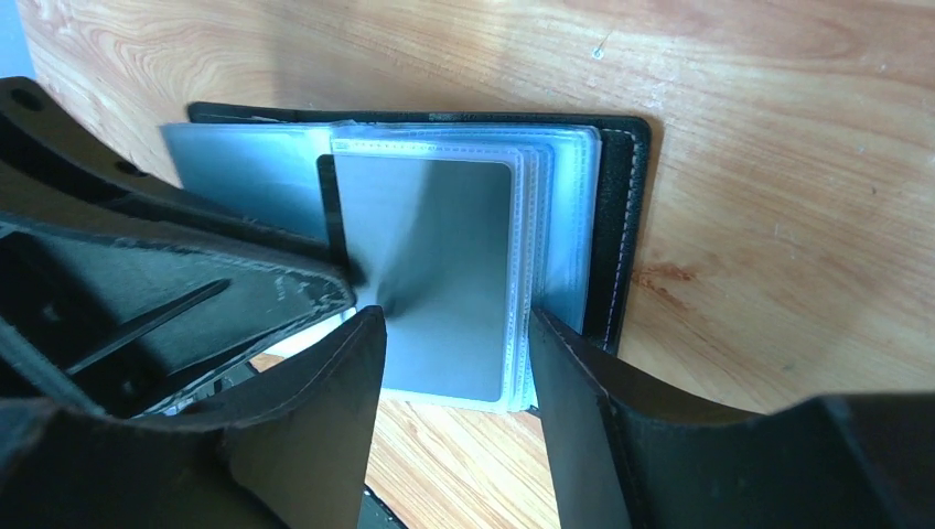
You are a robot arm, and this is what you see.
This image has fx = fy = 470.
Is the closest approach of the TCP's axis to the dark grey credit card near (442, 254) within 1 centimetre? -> No
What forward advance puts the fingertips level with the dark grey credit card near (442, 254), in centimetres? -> 0.8 centimetres along the approach axis.
